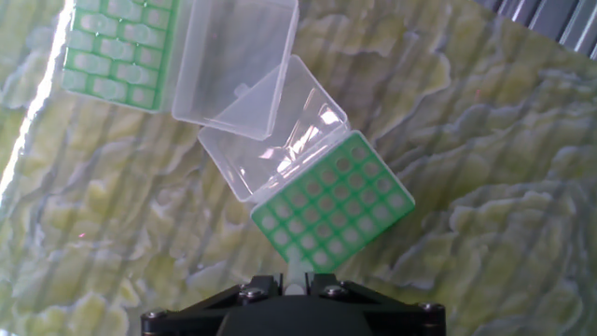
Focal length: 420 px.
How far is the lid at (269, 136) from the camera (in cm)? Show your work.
Real size ≈ 15.0 cm
Edge pixels: (223, 174), (325, 91)
Size in the image = √((325 − 223)² + (174 − 91)²) = 132 px
Depth = focal length × real size ÷ size in the image = 420 × 15.0 ÷ 132 = 47.7 cm
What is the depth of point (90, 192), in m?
0.515
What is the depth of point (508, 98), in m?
0.493
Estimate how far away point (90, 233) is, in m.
0.522
